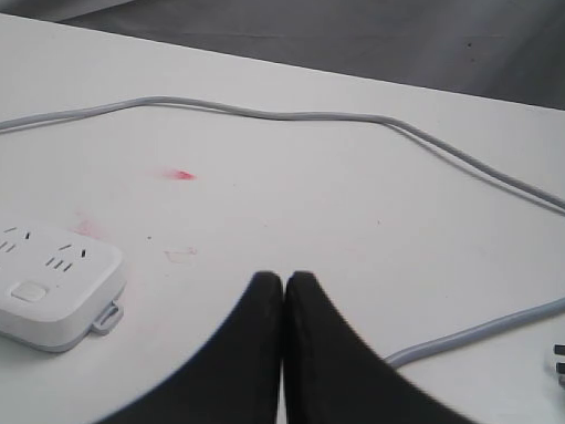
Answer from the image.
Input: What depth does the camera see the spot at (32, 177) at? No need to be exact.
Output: 46 centimetres.
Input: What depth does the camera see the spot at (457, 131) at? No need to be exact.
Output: 59 centimetres.
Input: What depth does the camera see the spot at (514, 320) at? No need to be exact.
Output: 36 centimetres.
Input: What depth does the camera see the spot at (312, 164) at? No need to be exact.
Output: 51 centimetres.
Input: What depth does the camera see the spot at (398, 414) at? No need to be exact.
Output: 7 centimetres.
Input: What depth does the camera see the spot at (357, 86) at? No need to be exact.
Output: 68 centimetres.
